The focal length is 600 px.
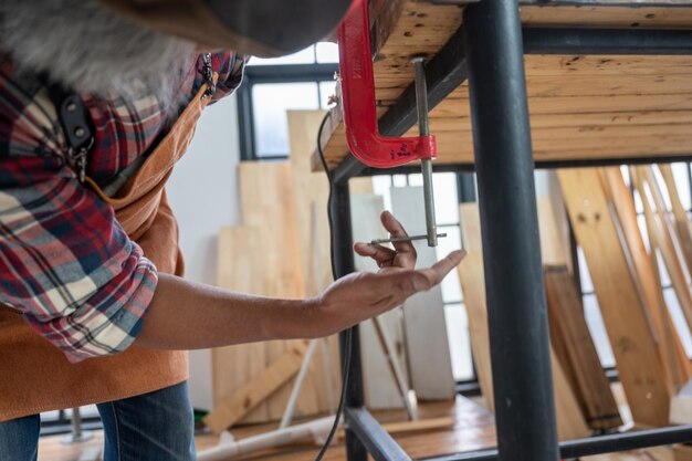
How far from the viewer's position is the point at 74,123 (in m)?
0.55

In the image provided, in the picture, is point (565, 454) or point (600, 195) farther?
point (600, 195)

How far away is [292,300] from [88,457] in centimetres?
169

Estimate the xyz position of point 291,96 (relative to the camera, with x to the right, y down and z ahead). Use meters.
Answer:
(-0.27, -0.66, 2.95)

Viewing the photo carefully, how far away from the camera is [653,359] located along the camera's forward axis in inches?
84.0

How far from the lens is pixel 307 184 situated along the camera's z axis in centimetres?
257

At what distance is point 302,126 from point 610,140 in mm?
1602

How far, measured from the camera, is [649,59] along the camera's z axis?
72 centimetres

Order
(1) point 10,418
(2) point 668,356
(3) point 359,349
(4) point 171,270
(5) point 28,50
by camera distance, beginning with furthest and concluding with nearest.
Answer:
(2) point 668,356 → (3) point 359,349 → (4) point 171,270 → (1) point 10,418 → (5) point 28,50

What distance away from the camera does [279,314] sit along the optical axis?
0.61 metres

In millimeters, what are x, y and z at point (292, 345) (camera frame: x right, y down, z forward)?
(-213, 458, 2379)

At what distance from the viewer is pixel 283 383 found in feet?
7.80

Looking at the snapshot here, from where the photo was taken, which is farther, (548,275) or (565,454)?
(548,275)

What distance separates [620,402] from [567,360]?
509 mm

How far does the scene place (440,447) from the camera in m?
1.97

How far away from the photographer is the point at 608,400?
212 cm

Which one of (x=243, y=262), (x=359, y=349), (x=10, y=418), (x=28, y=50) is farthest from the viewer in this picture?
(x=243, y=262)

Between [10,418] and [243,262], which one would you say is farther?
[243,262]

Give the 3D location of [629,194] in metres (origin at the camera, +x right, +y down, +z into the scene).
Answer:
(1.14, -0.15, 2.40)

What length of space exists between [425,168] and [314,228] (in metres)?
1.77

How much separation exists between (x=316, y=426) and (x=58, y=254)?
1.65 m

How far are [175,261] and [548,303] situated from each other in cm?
169

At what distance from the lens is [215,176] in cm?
269
